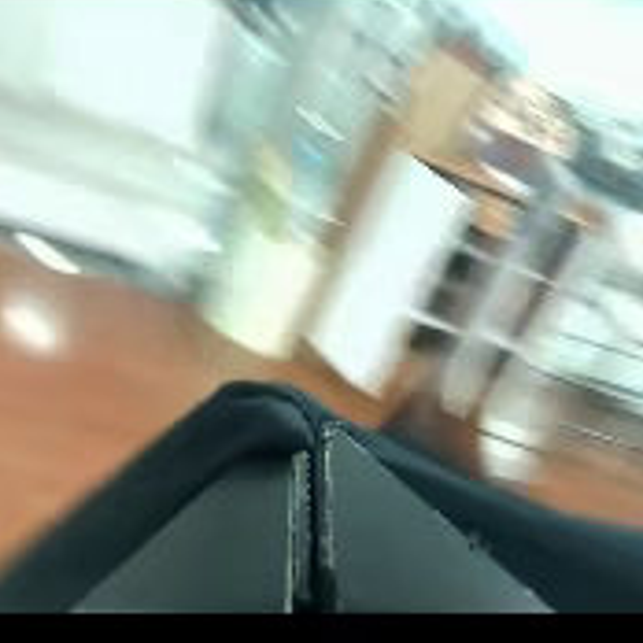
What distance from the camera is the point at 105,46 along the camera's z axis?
1332mm

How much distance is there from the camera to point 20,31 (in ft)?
4.293

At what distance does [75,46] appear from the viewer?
132.6 cm

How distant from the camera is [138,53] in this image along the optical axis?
1.342m

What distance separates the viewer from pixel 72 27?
4.316ft

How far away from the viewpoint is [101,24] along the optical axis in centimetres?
131.8
